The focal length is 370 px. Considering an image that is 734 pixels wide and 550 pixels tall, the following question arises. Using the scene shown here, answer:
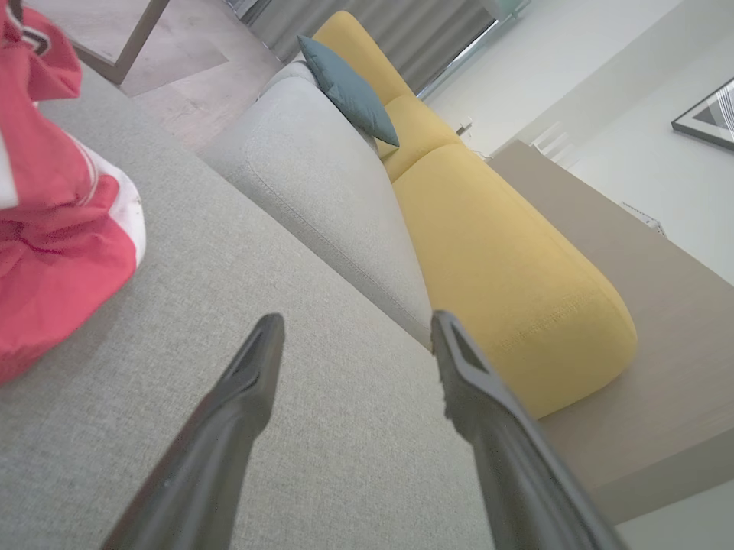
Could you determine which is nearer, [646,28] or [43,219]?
[43,219]

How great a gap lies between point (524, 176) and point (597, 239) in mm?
560

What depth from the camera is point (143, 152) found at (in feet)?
1.043

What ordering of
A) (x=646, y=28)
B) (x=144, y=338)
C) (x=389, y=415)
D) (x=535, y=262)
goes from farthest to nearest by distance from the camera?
(x=646, y=28)
(x=535, y=262)
(x=389, y=415)
(x=144, y=338)

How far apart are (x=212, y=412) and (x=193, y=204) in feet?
0.968

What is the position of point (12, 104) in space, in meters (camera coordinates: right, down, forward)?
(-0.135, -0.065, 0.134)

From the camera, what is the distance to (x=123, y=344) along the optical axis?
7.58 inches

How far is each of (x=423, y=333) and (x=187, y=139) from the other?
963 mm

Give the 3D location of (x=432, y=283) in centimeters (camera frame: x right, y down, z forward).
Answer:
(17.5, 2.4, 101.0)

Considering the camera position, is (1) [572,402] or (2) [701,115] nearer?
(1) [572,402]

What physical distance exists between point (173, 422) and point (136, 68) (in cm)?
141.8

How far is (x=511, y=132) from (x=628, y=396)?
4.877 ft

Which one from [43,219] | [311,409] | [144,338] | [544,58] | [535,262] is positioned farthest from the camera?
[544,58]

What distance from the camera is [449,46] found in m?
3.379

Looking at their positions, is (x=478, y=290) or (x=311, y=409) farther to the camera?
(x=478, y=290)

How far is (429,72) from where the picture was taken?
348.6 centimetres

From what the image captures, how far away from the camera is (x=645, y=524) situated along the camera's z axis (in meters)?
0.753

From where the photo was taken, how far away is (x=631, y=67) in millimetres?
1742

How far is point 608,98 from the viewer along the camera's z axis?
5.942 ft

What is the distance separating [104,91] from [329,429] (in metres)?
0.368

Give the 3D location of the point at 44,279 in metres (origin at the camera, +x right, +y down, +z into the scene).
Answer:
(-0.143, 0.002, 0.156)

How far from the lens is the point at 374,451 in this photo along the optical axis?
297 millimetres

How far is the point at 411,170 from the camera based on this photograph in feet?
5.431
